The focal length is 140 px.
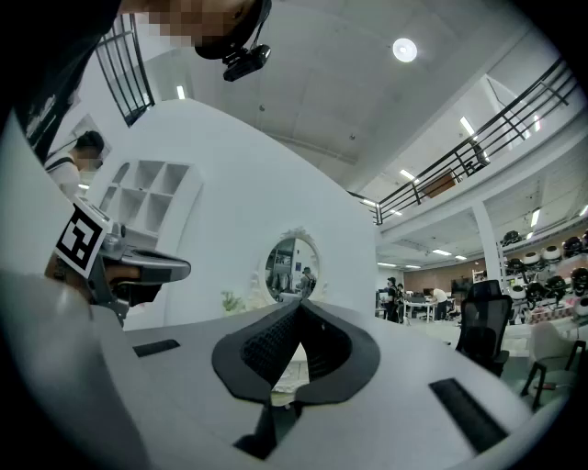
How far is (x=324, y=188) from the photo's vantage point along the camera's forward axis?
145.8cm

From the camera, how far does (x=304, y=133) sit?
4227 mm

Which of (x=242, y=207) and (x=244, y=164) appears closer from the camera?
(x=242, y=207)

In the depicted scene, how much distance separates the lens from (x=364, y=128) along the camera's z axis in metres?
3.504

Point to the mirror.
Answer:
[292, 267]

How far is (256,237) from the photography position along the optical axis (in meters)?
1.082

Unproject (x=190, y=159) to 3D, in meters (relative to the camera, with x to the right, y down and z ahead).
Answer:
(-1.113, -0.774, 1.106)

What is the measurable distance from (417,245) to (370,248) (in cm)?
372.6

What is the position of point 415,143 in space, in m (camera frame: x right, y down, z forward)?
(3.438, -2.674, 2.899)

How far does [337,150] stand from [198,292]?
562.2cm

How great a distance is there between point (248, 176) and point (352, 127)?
14.137 ft

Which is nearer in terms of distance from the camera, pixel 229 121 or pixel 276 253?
pixel 276 253

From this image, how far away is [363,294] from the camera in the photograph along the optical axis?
1.219m

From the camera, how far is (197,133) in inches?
47.55

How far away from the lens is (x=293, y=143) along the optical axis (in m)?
4.577

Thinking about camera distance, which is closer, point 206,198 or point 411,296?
point 206,198

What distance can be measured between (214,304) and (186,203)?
33.42 inches

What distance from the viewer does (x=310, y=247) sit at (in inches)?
47.92
